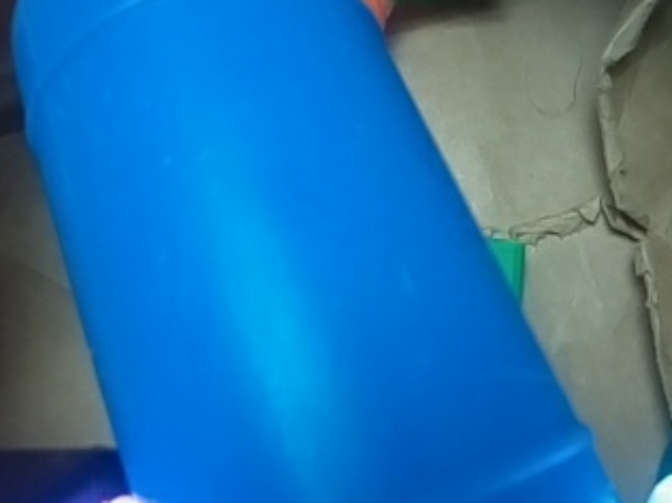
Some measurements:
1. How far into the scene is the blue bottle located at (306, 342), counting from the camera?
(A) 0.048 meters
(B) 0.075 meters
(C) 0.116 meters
(B) 0.075 meters
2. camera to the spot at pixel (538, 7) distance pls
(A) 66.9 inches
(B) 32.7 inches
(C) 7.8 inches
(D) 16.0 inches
(C) 7.8 inches
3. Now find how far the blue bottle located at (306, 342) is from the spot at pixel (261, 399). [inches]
0.3 inches.
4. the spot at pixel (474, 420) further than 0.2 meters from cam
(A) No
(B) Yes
(A) No
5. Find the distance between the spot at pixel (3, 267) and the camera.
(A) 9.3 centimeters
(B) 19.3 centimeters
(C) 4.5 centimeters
(B) 19.3 centimeters
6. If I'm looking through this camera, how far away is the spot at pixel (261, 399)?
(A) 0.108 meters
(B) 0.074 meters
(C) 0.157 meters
(B) 0.074 meters
